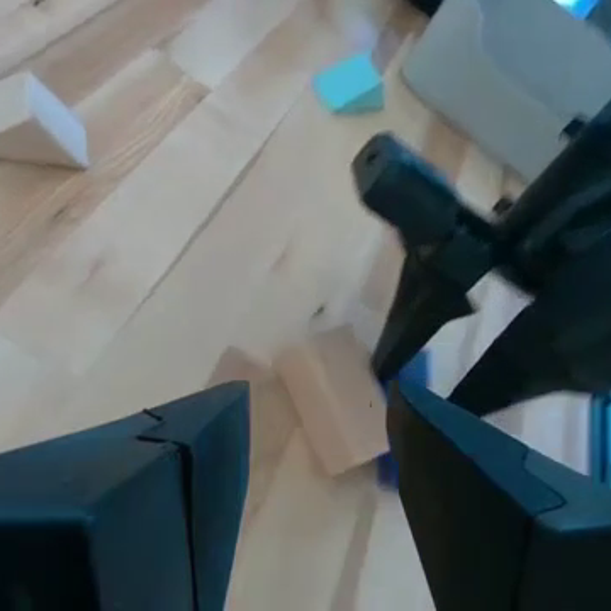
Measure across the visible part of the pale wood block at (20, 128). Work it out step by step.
True size ≈ 3.7 cm
Opposite edges: (17, 160), (26, 74)
Apparent size = √((26 - 17)² + (160 - 74)²) = 86 px
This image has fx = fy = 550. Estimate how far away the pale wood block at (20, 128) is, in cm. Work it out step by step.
Depth = focal length × true size / apparent size = 550 × 3.7 / 86 = 23.7 cm
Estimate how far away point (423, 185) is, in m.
0.190
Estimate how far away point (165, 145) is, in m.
0.296
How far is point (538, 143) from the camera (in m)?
0.432
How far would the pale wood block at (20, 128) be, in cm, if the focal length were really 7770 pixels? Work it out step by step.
Depth = focal length × true size / apparent size = 7770 × 3.7 / 86 = 334.3 cm
